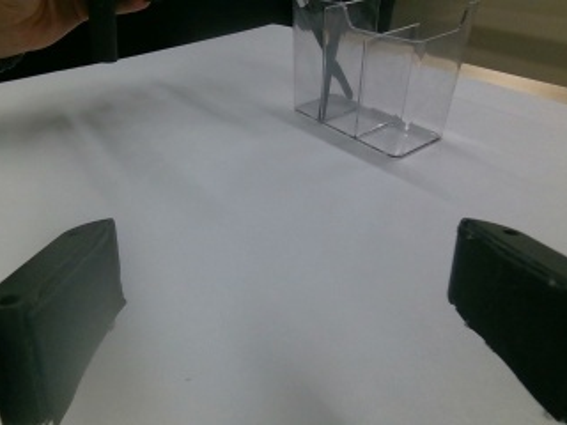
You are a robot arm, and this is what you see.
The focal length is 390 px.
How far is it from the spot at pixel (280, 335) over to the spot at pixel (388, 195) (cm)? Answer in JSON.
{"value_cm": 12.8}
Report the depth value at the spot at pixel (280, 335). In cm, please. Answer in JSON.
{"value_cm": 17.7}
What is the direct line distance between the spot at pixel (392, 218) and the spot at pixel (116, 285) (cm)? Answer in JSON.
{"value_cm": 18.8}
As seen in the photo, which lies farther from the camera: the spot at pixel (116, 285) or the spot at pixel (202, 234)? Answer in JSON.
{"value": "spot at pixel (202, 234)"}
What's the range from the camera to the spot at pixel (240, 91) (cm)? Answer in JSON.
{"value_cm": 41.7}
